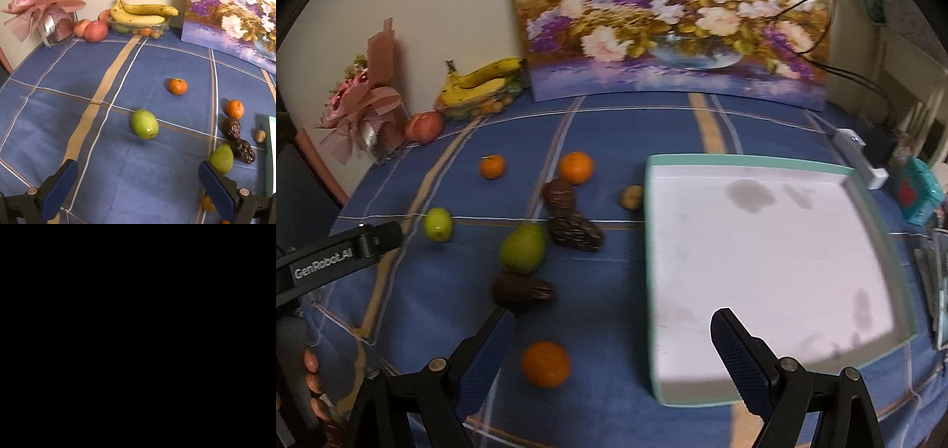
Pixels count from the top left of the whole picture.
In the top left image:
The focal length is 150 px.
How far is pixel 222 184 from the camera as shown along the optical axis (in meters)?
0.069

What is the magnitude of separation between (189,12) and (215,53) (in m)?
0.143

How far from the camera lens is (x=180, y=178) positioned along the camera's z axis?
7.68 inches

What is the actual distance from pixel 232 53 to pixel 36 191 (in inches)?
20.25

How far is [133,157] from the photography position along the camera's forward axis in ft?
0.708

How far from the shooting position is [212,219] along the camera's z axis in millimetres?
153

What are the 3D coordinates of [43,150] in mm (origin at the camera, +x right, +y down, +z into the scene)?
(-175, 69, 221)

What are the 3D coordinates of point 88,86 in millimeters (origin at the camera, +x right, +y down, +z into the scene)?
(-106, -57, 298)

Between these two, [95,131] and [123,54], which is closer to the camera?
[95,131]

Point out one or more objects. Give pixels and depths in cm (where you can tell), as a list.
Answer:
- blue checked tablecloth [110, 163]: 21.1 cm
- flower painting [252, 6]
- green fruit [144, 124]: 21.2 cm
- orange [177, 86]: 26.3 cm
- pink bouquet [45, 3]

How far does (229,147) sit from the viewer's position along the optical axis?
0.627 ft

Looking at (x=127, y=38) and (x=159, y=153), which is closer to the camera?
(x=159, y=153)

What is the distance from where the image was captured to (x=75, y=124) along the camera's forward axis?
24.9cm

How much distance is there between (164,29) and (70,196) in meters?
0.484

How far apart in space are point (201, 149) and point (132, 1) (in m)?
0.486

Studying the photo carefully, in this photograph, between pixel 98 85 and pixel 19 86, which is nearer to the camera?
pixel 98 85

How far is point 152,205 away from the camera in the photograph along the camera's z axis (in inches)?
6.90

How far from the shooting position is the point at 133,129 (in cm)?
24.1
